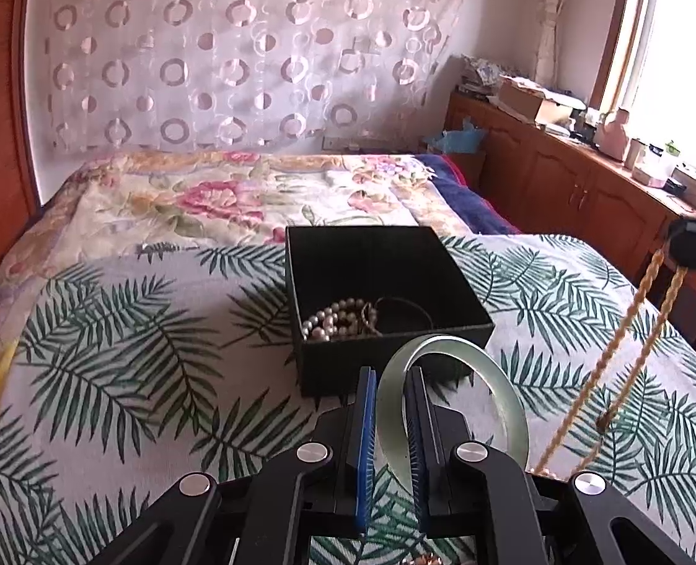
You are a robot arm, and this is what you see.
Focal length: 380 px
front-most of point [486, 4], point [124, 12]: Point [124, 12].
point [386, 148] camera distance: 2.18 metres.
farther from lens, point [110, 64] or point [563, 236]: Point [110, 64].
range to point [483, 31]: 1.85 metres.
point [300, 178] depth (from camera): 1.26 metres.
d(point [483, 31], point [563, 236]): 2.07 metres.
